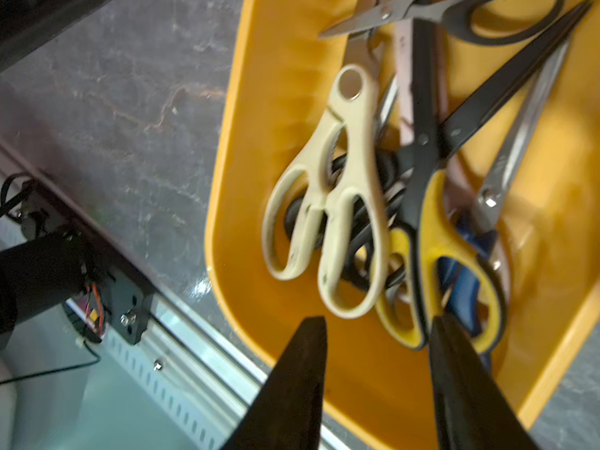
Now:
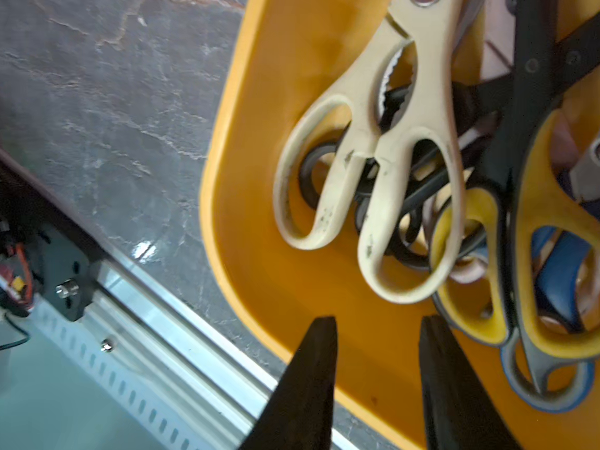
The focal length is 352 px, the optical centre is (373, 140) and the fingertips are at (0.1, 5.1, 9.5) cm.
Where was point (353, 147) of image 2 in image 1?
[310, 202]
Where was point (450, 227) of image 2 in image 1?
[376, 259]
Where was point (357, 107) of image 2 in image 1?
[311, 173]
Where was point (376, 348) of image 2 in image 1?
[335, 355]
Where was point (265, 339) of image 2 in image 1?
[256, 351]
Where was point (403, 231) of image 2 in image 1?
[360, 262]
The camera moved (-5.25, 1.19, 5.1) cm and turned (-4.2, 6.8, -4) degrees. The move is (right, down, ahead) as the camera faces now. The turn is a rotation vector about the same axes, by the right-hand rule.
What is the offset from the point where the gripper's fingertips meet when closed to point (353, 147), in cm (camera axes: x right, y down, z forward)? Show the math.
Match in image 1: (310, 202)
Lens distortion: small
Without the rotation = (310, 202) rotated by (4.2, -6.8, 4) degrees = (263, 171)
Shift in x = 263 - 353 = -90 px
Pixels from centre = 263 - 373 = -110 px
Depth = (focal length * move right - pixels from centre * move ahead) / shift = (352 * (-5.25) - (-110) * 5.1) / (-90) = (-1848 - (-561)) / (-90) = -1287 / (-90) = 14.3 cm
Right of the camera = (x - centre x) * depth / focal length = (353 - 373) * 14.3 / 352 = -0.8 cm
Down from the camera = (y - centre y) * depth / focal length = (147 - 140) * 14.3 / 352 = 0.3 cm
From the fingertips = (right, down, depth) - fingertips = (-0.8, 0.3, 14.3) - (0.1, 5.1, 9.5) = (-0.9, -4.8, 4.8) cm
Between the fingers? no
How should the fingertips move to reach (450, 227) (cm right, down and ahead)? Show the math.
Match in image 1: (376, 259)
Lens distortion: small
Without the rotation = (376, 259) rotated by (4.2, -6.8, 4) degrees = (327, 230)
Shift in x = 327 - 450 = -123 px
Pixels from centre = 327 - 373 = -46 px
Depth = (focal length * move right - pixels from centre * move ahead) / shift = (352 * (-5.25) - (-46) * 5.1) / (-123) = (-1848 - (-234.6)) / (-123) = -1613.4 / (-123) = 13.1 cm
Right of the camera ~ 2.9 cm
Down from the camera ~ 3.0 cm
From the fingertips = (right, down, depth) - fingertips = (2.9, 3.0, 13.1) - (0.1, 5.1, 9.5) = (2.8, -2.1, 3.6) cm
Between the fingers? no
